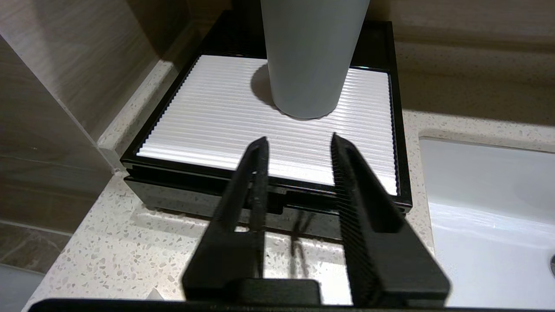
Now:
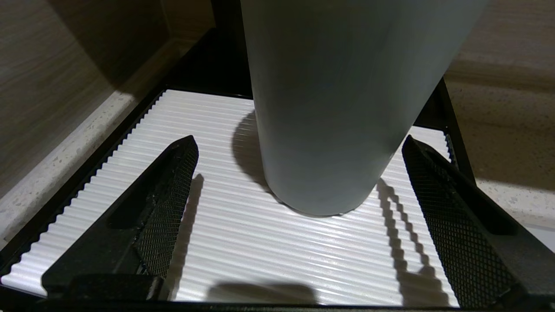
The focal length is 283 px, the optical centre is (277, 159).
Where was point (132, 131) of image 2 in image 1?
[184, 81]
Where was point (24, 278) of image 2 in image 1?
[149, 153]
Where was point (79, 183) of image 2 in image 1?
[161, 110]
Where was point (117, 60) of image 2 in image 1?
[160, 36]
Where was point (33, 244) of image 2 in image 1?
[146, 139]
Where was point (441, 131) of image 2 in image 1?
[386, 73]
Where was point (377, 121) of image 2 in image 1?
[328, 55]
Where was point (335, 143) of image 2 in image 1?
[309, 68]
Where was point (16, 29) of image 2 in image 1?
[111, 17]
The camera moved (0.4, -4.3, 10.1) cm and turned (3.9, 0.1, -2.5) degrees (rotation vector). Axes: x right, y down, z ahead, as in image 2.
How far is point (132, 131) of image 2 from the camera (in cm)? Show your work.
Same point in image 1: (184, 81)
Lens distortion: small
Corrected for the turn = (184, 81) rotated by (-3.9, -0.1, 2.5) degrees = (188, 97)
Disparity in x = 188 − 132 = 56 px
Pixels from centre = 188 − 277 = -89 px
Depth = (focal length × move right − pixels from centre × move ahead) ÷ disparity = (283 × 0.4 − (-89) × 10.1) ÷ 56 = (113.2 − (-898.9)) ÷ 56 = 1012.1 ÷ 56 = 18.1 cm
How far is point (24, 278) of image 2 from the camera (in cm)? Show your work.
Same point in image 1: (149, 153)
Lens distortion: small
Corrected for the turn = (149, 153) rotated by (-3.9, -0.1, 2.5) degrees = (148, 167)
Disparity in x = 148 − 24 = 124 px
Pixels from centre = 148 − 277 = -129 px
Depth = (focal length × move right − pixels from centre × move ahead) ÷ disparity = (283 × 0.4 − (-129) × 10.1) ÷ 124 = (113.2 − (-1302.9)) ÷ 124 = 1416.1 ÷ 124 = 11.4 cm
